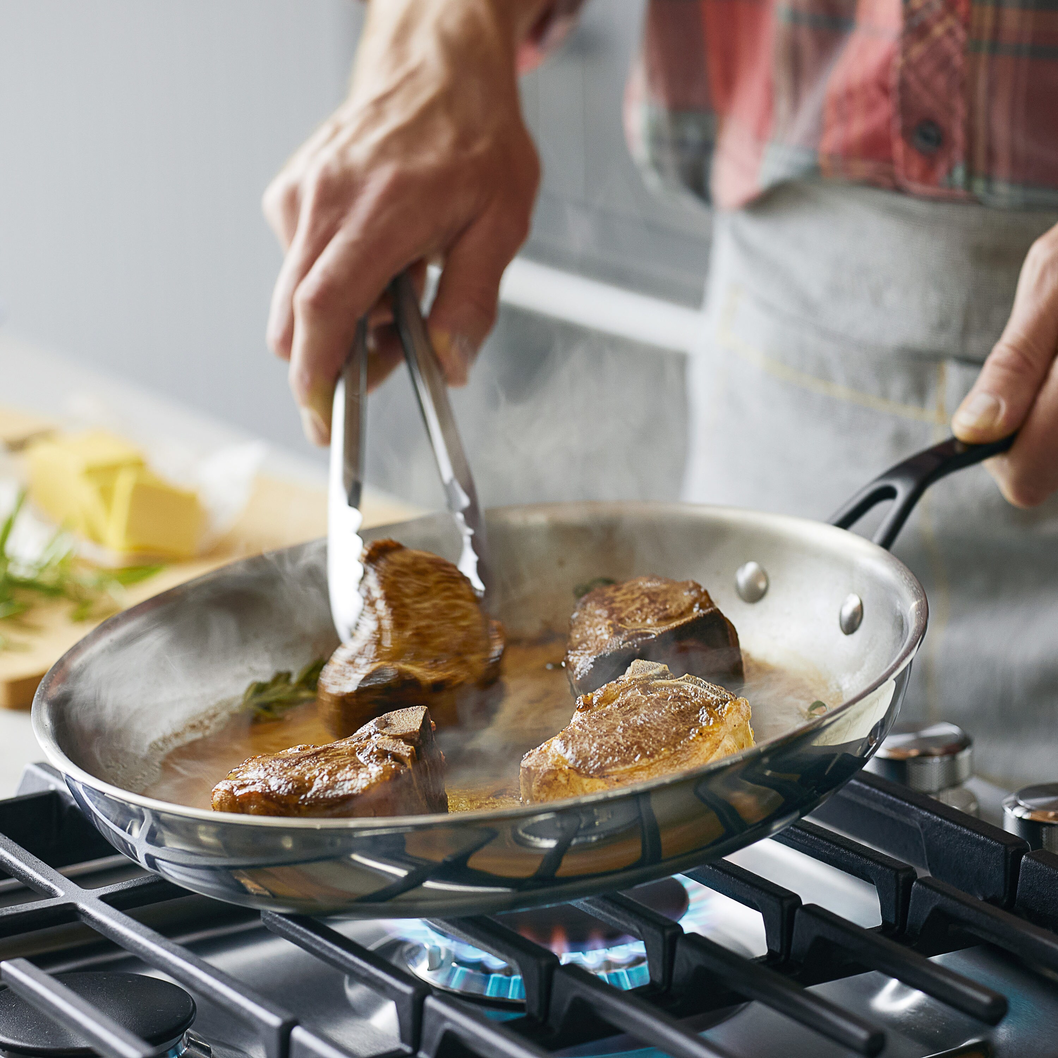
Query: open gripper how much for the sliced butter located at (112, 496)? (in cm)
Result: ~5.4 cm.
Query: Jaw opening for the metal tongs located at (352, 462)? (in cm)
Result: ~5.0 cm.
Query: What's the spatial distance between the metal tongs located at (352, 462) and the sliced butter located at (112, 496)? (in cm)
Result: ~37.2 cm.
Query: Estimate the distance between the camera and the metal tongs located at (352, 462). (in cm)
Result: ~74.6 cm.
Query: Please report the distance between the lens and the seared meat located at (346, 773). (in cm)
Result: ~60.0 cm.
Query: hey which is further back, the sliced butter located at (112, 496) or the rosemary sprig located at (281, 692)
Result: The sliced butter.
